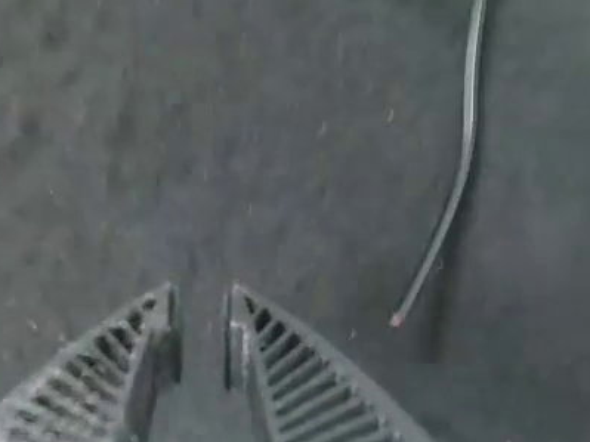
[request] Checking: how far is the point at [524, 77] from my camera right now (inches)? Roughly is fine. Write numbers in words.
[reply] Eight inches
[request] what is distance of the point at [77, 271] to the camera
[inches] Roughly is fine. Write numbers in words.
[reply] Seven inches
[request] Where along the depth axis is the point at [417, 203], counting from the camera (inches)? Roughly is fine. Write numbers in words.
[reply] Eight inches
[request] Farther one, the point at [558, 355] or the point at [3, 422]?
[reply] The point at [558, 355]
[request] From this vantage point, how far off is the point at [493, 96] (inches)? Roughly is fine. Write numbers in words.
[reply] Eight inches
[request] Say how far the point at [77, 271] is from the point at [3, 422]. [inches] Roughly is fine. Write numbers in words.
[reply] Four inches
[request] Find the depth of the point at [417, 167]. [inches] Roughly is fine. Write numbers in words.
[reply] Eight inches
